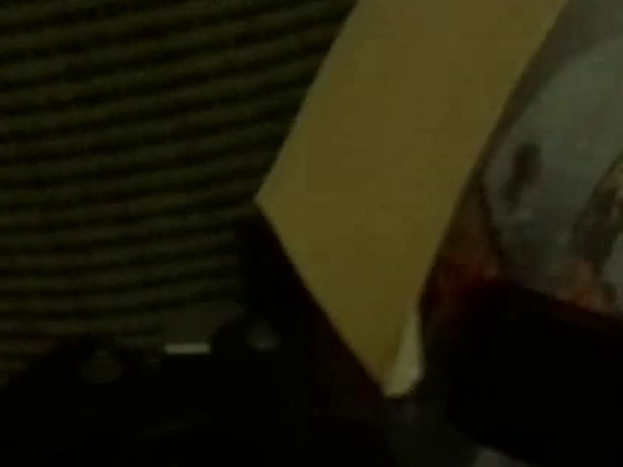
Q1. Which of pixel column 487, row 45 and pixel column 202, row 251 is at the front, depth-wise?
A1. Of the two, pixel column 487, row 45 and pixel column 202, row 251, the one nearest the camera is pixel column 487, row 45.

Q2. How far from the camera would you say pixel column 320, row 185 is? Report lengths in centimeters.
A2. Pixel column 320, row 185 is at a depth of 14.6 centimeters.

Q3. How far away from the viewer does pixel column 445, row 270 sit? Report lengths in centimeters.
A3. The distance from the camera to pixel column 445, row 270 is 14.5 centimeters.

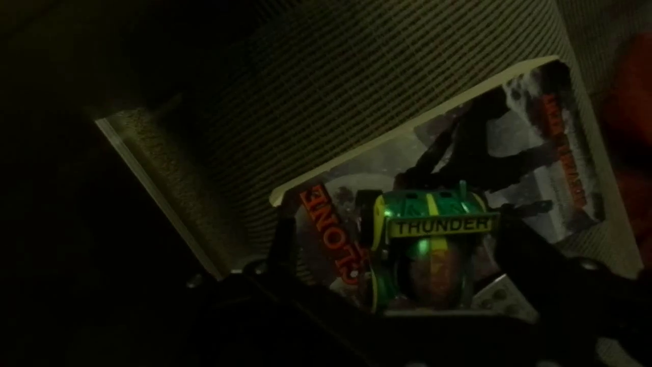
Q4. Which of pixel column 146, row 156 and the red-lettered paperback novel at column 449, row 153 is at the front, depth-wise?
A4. Of the two, pixel column 146, row 156 and the red-lettered paperback novel at column 449, row 153, the one nearest the camera is the red-lettered paperback novel at column 449, row 153.

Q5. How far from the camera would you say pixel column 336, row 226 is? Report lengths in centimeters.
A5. Pixel column 336, row 226 is at a depth of 21.0 centimeters.

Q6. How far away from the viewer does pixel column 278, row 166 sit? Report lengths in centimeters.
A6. The distance from the camera to pixel column 278, row 166 is 24.0 centimeters.

